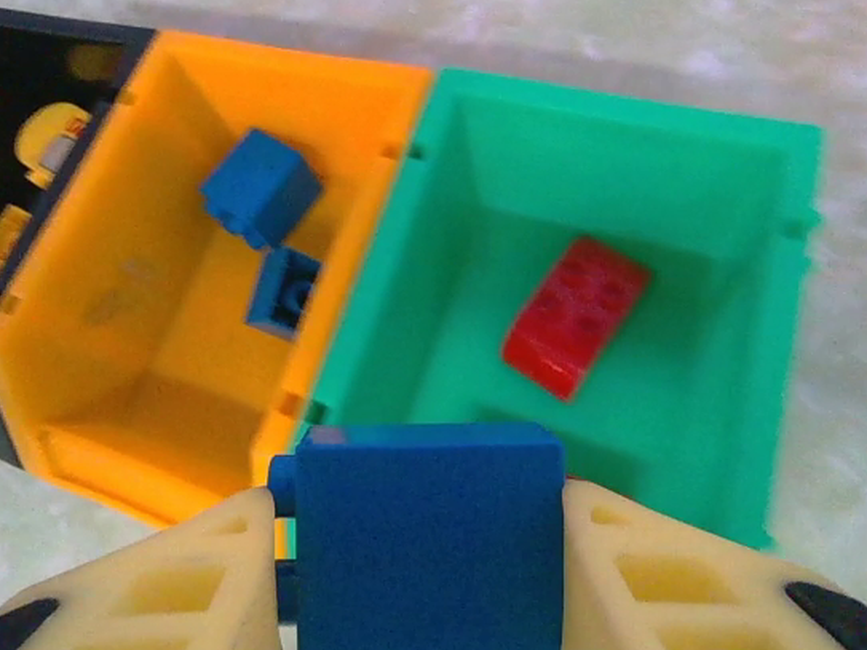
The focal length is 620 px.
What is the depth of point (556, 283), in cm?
23.5
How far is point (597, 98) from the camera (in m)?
0.197
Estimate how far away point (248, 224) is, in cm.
26.2
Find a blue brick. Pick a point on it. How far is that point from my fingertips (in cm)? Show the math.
Where the fingertips would meet: pixel (418, 522), depth: about 9.3 cm
Blue brick: pixel (262, 189), depth: about 26.6 cm
Ahead = object depth - fingertip depth = 26.6 - 9.3 = 17.3 cm
Right of the fingertips: about -6.3 cm
Down from the fingertips: about -7.5 cm
Total distance = sqrt(ahead^2 + right^2 + down^2) = sqrt(17.3^2 + (-6.3)^2 + (-7.5)^2) = 19.9 cm
